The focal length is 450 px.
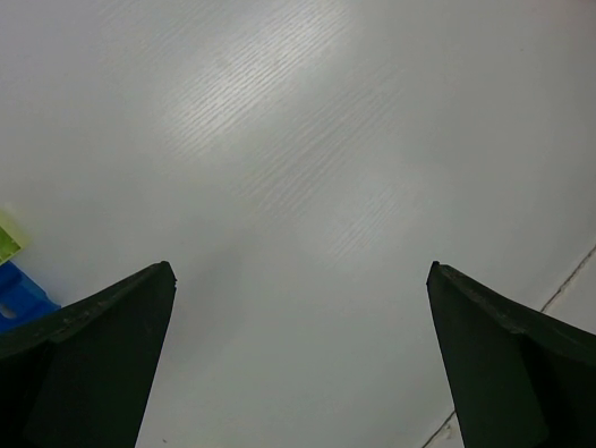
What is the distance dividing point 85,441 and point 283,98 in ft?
0.973

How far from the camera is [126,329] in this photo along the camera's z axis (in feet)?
0.384

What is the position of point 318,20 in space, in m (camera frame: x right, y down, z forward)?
(0.017, -0.163, 0.353)

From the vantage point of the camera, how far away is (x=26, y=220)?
0.311 m

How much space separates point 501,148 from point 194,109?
29.2cm

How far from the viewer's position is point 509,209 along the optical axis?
1.437 ft

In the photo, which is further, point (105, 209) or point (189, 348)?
point (189, 348)

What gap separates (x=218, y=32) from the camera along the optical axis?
33.1cm

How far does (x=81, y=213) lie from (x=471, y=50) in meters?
0.359

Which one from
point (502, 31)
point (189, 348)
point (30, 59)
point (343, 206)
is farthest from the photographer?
point (502, 31)

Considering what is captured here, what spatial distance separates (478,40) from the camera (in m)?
0.401

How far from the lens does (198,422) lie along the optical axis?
36.8 centimetres

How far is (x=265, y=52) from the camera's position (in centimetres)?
34.4

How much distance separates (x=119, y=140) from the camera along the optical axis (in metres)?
0.321

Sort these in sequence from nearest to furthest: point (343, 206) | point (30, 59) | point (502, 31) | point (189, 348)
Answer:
point (30, 59) → point (189, 348) → point (343, 206) → point (502, 31)

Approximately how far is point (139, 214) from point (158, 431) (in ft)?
0.571

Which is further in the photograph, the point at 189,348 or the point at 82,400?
the point at 189,348

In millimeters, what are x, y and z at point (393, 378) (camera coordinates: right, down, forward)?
(92, 147, 422)

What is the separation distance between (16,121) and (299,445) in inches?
13.44

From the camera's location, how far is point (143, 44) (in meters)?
0.317

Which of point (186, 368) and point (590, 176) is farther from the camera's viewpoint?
point (590, 176)

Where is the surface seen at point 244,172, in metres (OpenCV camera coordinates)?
(-0.042, -0.040, 0.352)

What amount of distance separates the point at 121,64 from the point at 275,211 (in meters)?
0.155
